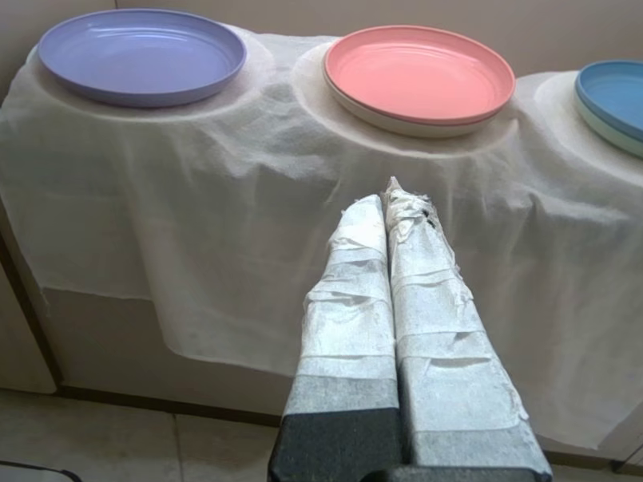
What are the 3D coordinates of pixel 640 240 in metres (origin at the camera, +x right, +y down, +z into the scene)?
(0.302, 0.000, 0.473)

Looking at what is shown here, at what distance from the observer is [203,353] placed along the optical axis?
55.8 cm

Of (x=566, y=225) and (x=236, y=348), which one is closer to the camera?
(x=566, y=225)

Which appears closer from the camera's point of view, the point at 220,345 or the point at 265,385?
the point at 220,345

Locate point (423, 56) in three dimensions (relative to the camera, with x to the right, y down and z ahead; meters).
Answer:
(0.117, -0.211, 0.581)

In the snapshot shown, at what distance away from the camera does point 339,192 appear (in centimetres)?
47.5

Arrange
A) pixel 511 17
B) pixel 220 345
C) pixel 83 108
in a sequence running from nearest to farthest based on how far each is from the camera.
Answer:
pixel 83 108 → pixel 220 345 → pixel 511 17

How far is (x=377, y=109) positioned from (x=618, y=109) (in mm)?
283

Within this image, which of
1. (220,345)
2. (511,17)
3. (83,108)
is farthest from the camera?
(511,17)

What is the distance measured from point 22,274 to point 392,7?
22.16 inches

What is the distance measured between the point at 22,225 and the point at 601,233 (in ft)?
1.850

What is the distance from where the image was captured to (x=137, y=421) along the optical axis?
0.771 m

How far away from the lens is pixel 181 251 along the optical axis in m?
0.510

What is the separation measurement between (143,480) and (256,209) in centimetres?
46.4

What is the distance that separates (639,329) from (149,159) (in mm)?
524

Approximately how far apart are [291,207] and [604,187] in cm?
29.7

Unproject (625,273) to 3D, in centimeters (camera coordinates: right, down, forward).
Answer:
(29.7, 3.2, 48.9)

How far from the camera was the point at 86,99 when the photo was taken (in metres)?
0.470

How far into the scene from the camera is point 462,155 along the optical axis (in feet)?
1.549

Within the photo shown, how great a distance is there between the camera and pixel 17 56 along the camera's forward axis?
533 millimetres

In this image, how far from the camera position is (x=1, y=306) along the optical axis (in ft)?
1.986

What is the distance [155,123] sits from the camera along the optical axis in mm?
460

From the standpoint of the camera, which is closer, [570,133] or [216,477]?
[570,133]
